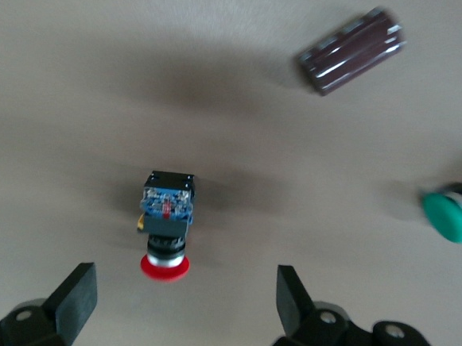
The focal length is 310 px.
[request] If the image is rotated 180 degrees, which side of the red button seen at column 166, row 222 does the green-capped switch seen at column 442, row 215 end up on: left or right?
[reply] Left.
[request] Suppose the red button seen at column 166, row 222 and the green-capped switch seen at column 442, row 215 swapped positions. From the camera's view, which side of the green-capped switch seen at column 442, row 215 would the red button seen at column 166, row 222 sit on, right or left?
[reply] Right.
